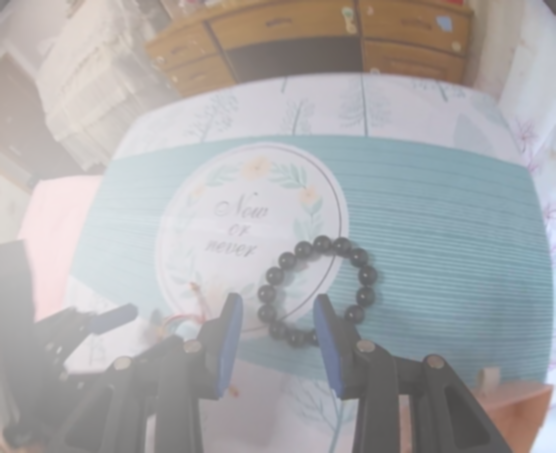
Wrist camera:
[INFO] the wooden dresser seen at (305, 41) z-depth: 61.3 cm
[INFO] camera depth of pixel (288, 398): 15.1 cm
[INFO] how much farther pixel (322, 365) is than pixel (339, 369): 8.9 cm
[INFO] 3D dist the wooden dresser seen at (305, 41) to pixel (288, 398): 88.1 cm
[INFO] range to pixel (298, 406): 14.6 cm
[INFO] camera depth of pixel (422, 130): 21.5 cm
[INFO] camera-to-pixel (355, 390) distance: 6.1 cm
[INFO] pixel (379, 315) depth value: 16.1 cm
